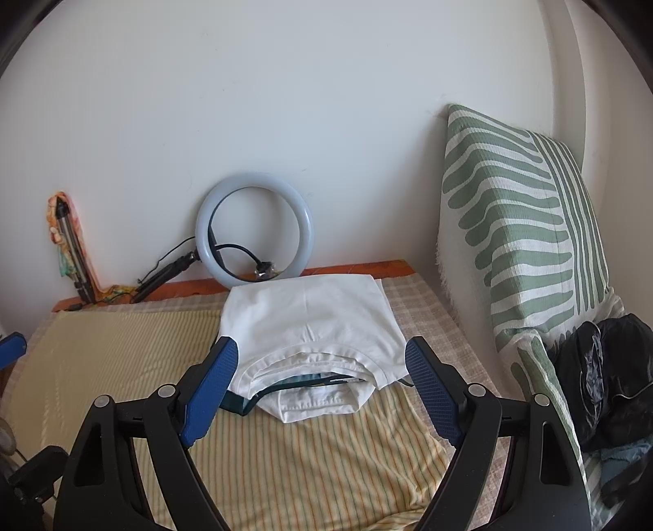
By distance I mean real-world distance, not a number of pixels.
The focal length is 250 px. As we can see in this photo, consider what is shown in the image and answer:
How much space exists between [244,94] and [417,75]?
363 mm

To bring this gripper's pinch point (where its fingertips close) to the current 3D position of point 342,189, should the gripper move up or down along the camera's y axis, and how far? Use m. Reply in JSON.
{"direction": "up", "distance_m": 0.211}

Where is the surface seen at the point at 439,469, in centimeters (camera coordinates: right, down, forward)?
(13.6, 22.9, 20.0)

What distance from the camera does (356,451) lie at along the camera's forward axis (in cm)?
24.0

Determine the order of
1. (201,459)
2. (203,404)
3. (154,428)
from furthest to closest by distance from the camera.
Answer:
(201,459)
(203,404)
(154,428)

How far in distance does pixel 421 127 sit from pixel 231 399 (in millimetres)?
613

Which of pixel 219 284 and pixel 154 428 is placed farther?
pixel 219 284

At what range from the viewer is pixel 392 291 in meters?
0.513

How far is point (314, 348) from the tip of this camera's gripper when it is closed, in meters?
0.200

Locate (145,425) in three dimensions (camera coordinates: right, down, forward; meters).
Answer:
(-0.054, 0.046, 0.051)

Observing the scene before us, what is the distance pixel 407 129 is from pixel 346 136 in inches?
5.44

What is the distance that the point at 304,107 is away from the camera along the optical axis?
41.5 centimetres

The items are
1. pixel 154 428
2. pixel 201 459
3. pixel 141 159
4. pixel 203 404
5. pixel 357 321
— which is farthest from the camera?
pixel 141 159

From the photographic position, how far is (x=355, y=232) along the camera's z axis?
0.576 m

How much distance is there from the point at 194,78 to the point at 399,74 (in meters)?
0.417

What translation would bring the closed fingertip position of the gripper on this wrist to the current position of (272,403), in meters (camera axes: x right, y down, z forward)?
(-0.063, 0.127, 0.149)

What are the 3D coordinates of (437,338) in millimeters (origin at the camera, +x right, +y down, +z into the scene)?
(201, 117, 397)

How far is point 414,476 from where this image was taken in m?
0.203

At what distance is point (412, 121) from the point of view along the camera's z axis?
45.0cm

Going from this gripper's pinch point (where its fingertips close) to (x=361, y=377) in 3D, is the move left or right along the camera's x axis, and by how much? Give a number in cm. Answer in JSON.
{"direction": "right", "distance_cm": 4.8}

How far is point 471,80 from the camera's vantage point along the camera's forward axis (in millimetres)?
393

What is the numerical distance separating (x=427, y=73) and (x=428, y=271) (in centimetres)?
52.2

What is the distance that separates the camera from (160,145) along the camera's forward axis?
39.6 cm

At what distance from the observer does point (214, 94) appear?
368mm

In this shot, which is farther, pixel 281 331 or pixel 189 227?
pixel 189 227

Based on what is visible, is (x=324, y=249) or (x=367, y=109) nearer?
(x=367, y=109)

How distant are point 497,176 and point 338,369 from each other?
0.449 meters
